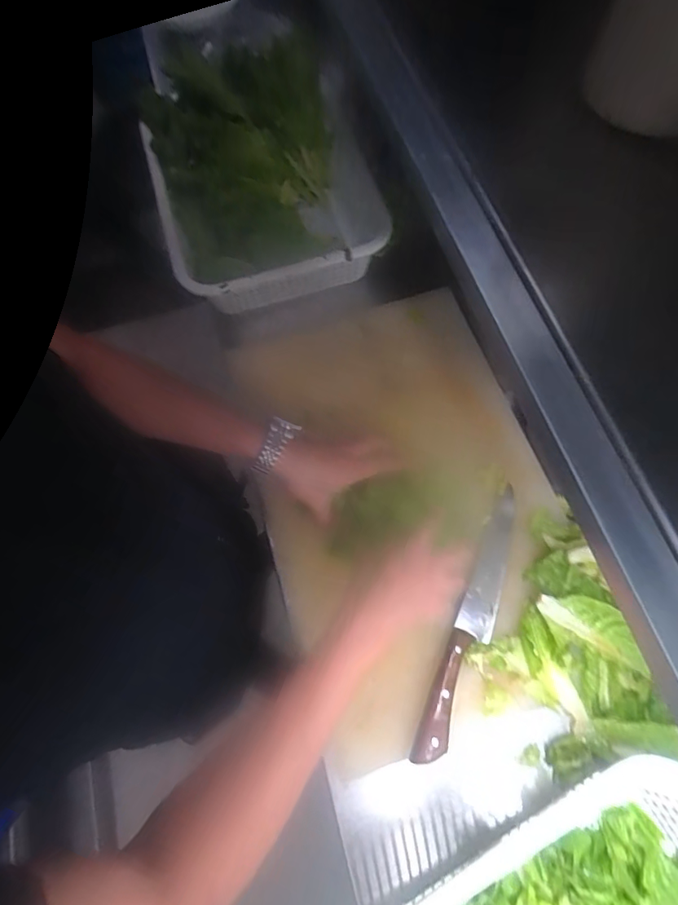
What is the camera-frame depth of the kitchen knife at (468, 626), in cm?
51.5
